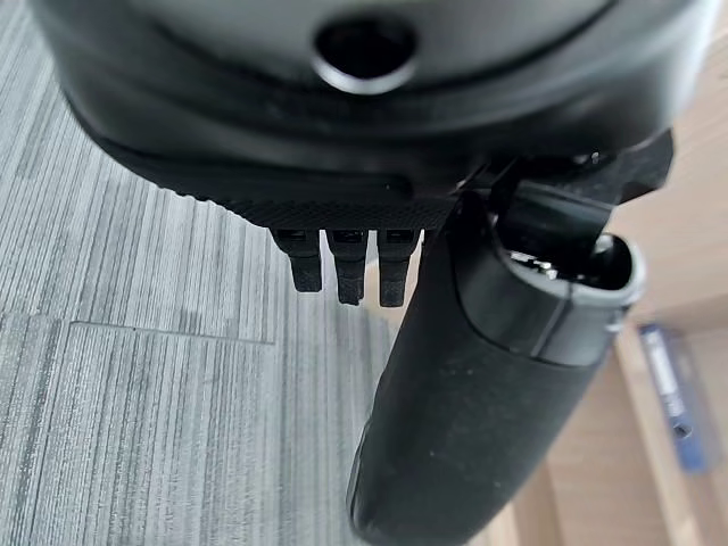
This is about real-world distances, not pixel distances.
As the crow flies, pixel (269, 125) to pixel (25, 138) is 0.755 m.
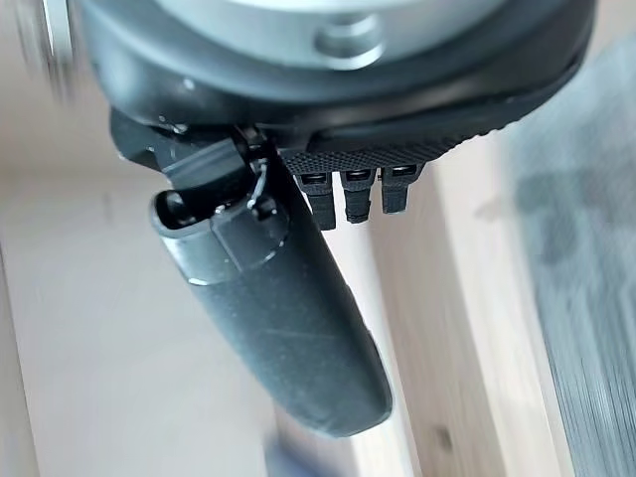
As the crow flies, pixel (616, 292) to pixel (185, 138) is 0.291 m.
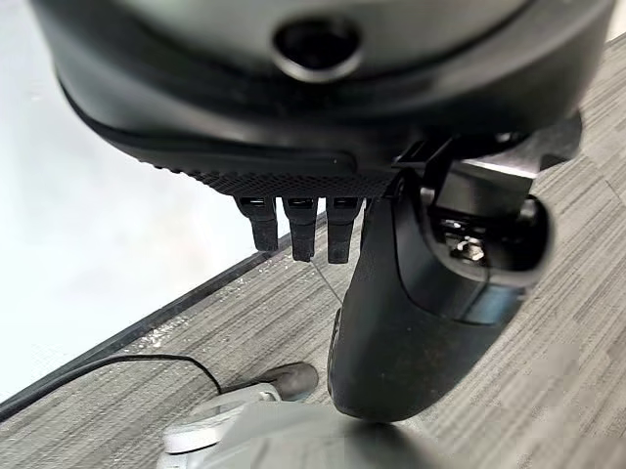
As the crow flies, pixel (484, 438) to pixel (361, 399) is 0.694 m.
